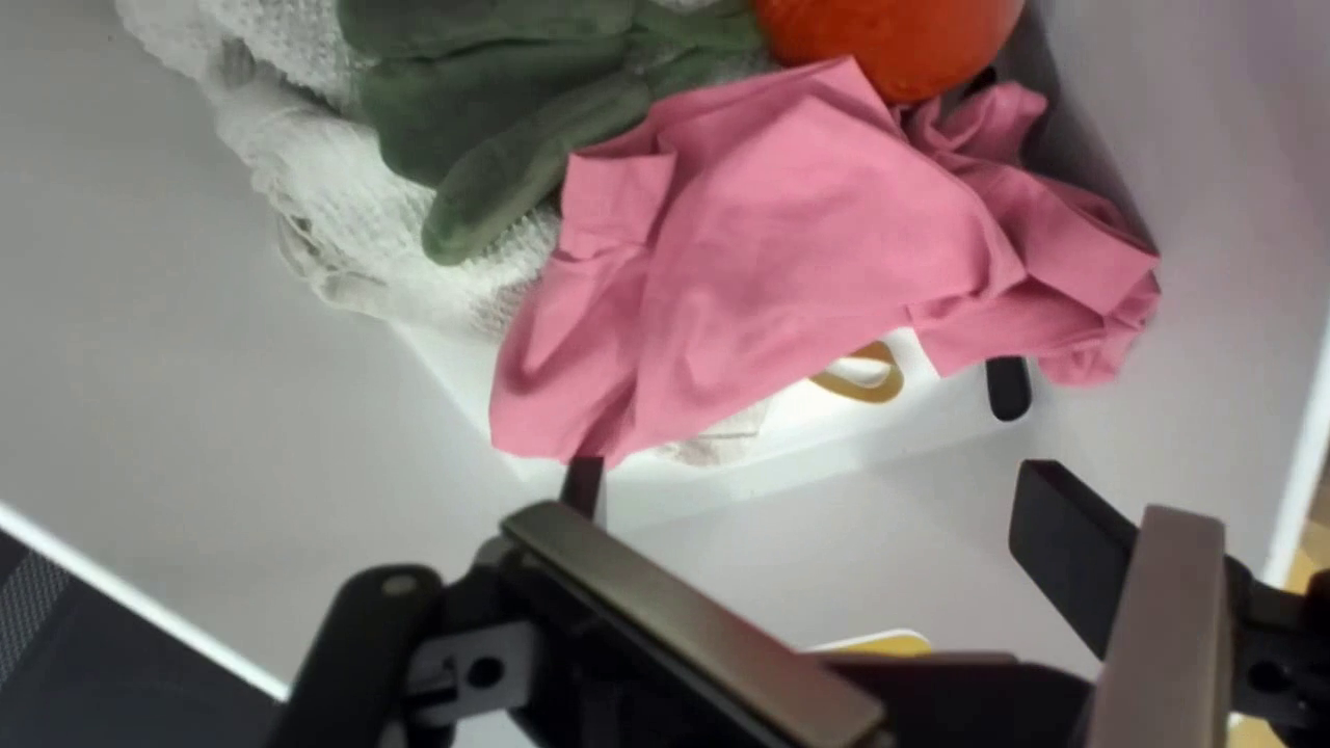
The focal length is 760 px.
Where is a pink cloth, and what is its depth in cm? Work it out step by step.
Location: (768, 259)
Opposite edges: (526, 297), (1103, 198)
Size in pixels = √((1103 - 526)² + (297 - 198)²) = 585 px
True size ≈ 17.8 cm
Distance = focal length × true size / size in pixels = 760 × 17.8 / 585 = 23.1 cm
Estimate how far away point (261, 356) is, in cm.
26.7
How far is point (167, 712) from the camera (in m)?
0.428
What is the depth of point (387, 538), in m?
0.304
